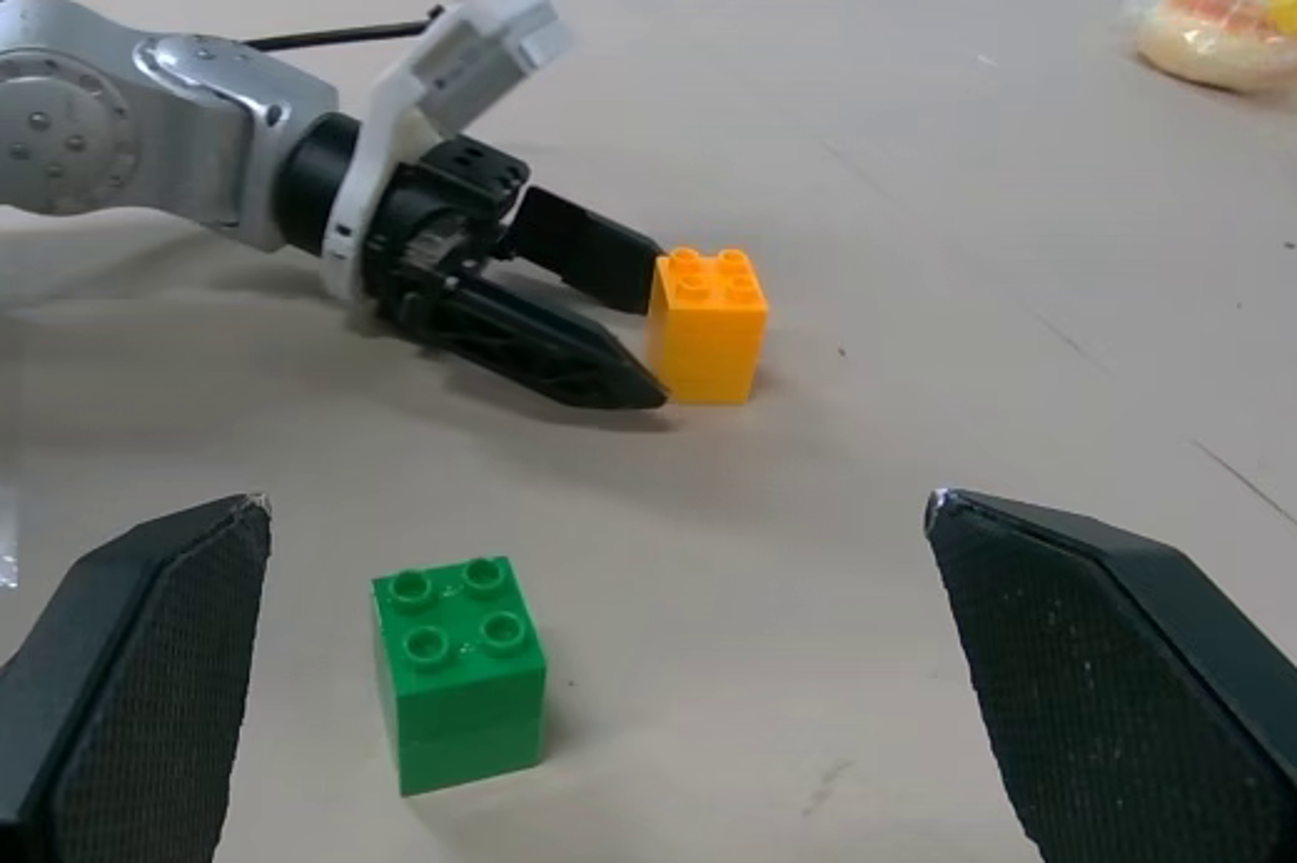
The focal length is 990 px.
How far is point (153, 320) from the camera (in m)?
0.341
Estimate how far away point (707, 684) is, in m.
0.230
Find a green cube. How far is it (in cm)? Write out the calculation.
Position in the image: (460, 657)
Edge pixels: (441, 568), (483, 776)
Span in pixels = sqrt((483 - 441)^2 + (776 - 568)^2) = 212 px
Actual span ≈ 4.4 cm
Depth = focal length * actual span / span in pixels = 990 * 4.4 / 212 = 20.5 cm
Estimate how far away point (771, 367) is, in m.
0.331
